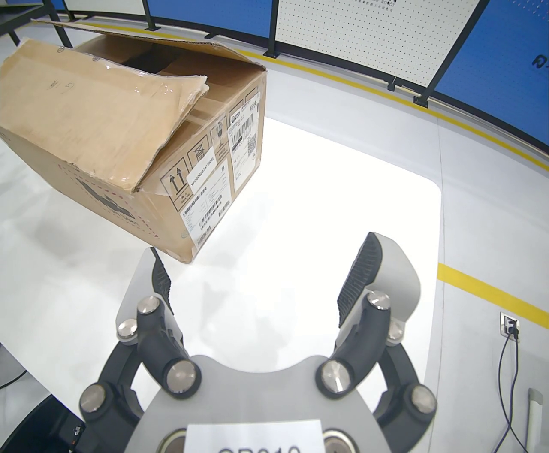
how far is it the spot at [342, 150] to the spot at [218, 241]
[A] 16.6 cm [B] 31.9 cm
B
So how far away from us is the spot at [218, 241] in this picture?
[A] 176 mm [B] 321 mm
B
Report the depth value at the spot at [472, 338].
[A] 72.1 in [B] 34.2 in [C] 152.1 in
B
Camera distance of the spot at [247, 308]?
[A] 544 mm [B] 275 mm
B
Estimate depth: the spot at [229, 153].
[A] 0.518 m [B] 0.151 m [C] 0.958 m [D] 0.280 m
D
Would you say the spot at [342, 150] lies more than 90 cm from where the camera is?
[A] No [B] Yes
A
